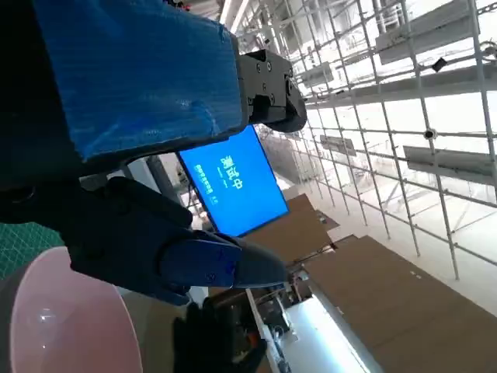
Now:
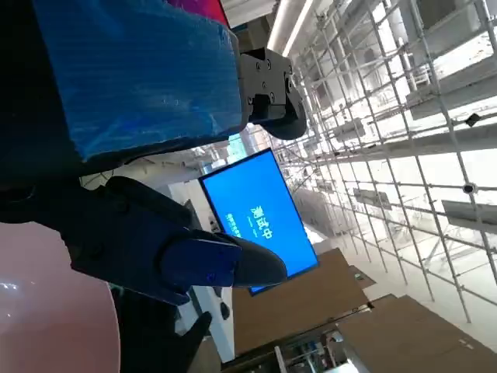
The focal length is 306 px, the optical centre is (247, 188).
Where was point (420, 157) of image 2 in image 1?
[386, 103]
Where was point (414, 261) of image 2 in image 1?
[374, 204]
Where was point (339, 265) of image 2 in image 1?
[306, 210]
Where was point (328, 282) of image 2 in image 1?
[296, 227]
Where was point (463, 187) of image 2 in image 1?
[424, 133]
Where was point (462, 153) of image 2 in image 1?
[426, 99]
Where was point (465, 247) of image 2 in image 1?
[420, 189]
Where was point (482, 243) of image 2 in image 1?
[436, 185]
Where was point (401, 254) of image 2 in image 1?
[362, 198]
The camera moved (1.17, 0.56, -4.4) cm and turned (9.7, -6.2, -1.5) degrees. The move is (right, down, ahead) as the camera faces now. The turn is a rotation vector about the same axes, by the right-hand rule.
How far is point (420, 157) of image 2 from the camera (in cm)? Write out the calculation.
In image 1: (386, 103)
Lens distortion: small
With the camera's turn undone = (386, 103) rotated by (-9.7, 6.2, 1.5) degrees = (425, 158)
Parallax in x = 425 − 420 = 5 px, too small to triangulate
Depth ≈ 351.9 cm
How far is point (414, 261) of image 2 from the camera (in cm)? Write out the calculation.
In image 1: (374, 204)
Lens distortion: small
With the camera's turn undone = (374, 204) rotated by (-9.7, 6.2, 1.5) degrees = (418, 263)
Parallax in x = 418 − 414 = 4 px, too small to triangulate
Depth ≈ 422.1 cm
